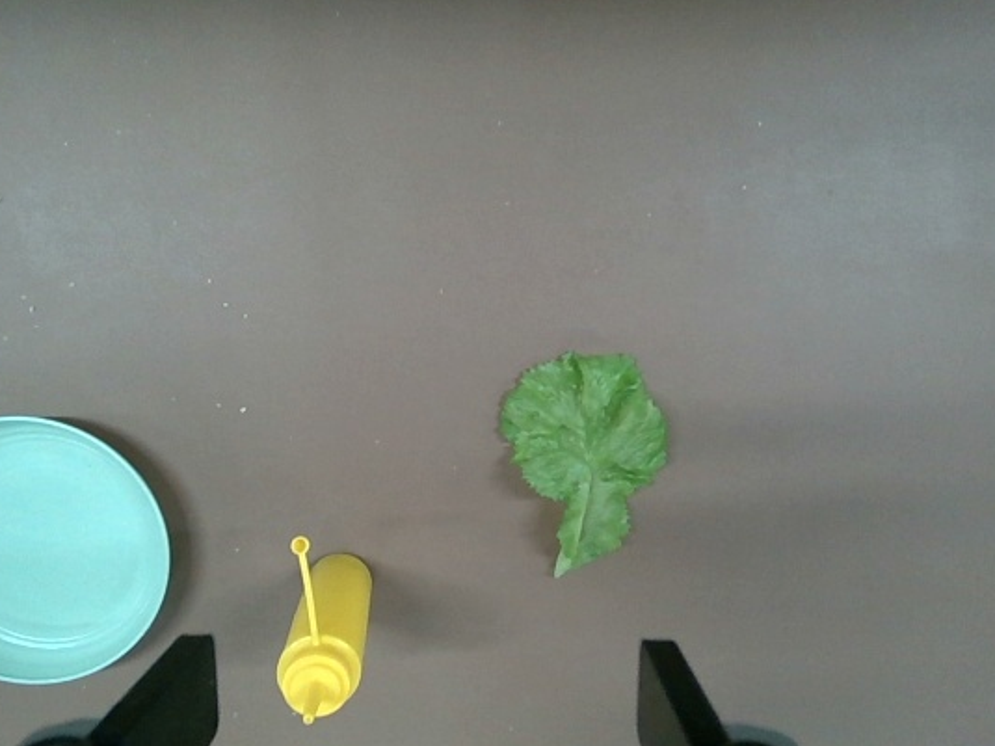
[request] To check whether a tray fits between them, you run a ruler from the yellow squeeze bottle at (318, 670) toward the green lettuce leaf. Which way in the picture does it point, left or right? Format: JSON
[reply] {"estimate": "right"}
[request] Trimming a strip off just one side edge, which side, left or right, would you crop to cut out the yellow squeeze bottle at (318, 670) but keep the green lettuce leaf? Format: JSON
[reply] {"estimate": "left"}
